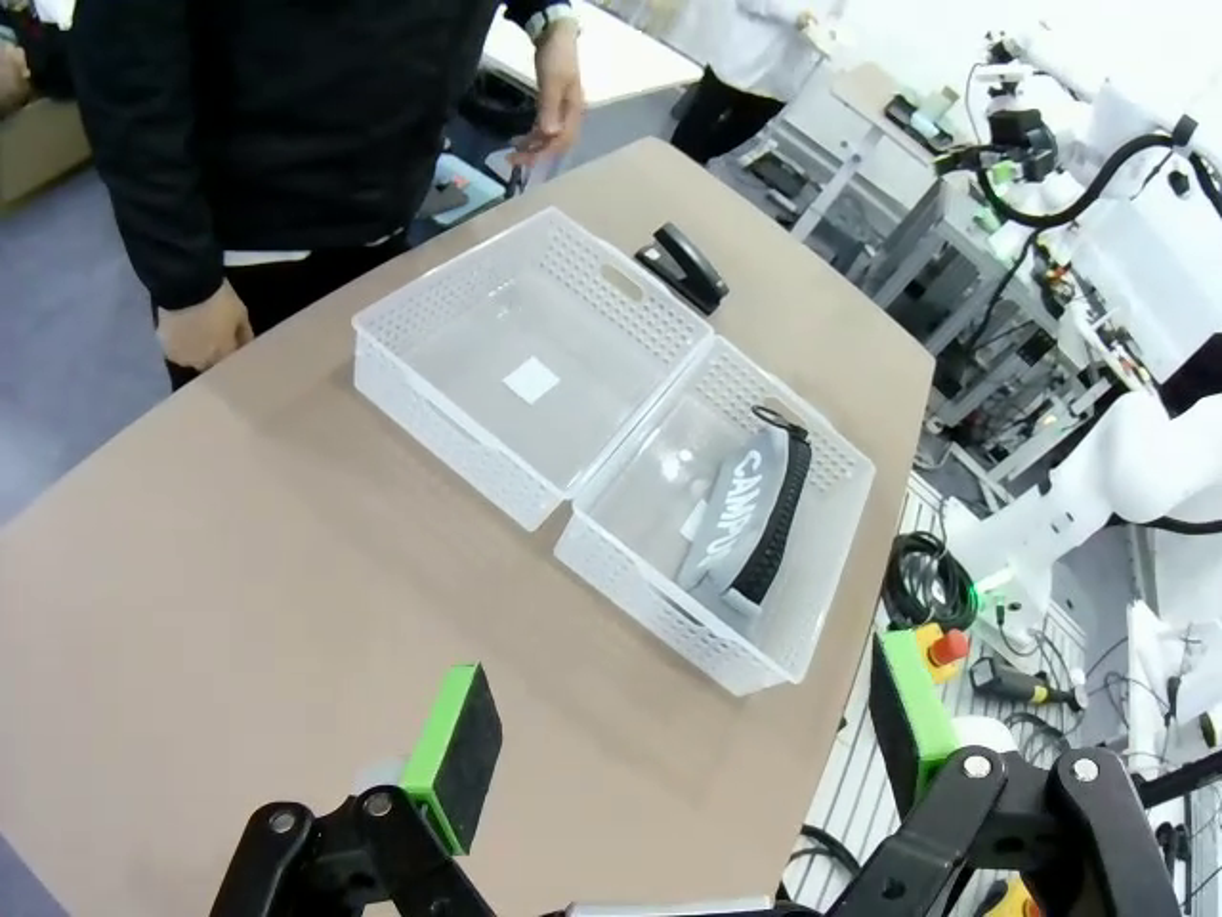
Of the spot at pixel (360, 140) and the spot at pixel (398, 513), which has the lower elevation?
The spot at pixel (398, 513)
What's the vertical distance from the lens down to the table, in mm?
~450 millimeters
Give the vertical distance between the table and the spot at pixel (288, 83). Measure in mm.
~166 millimeters
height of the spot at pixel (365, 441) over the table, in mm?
~0 millimeters
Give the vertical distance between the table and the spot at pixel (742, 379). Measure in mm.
~55 millimeters
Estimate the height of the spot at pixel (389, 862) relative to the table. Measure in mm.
~345 millimeters
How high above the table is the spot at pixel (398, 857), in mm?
~346 millimeters
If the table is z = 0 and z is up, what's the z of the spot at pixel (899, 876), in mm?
~389 millimeters
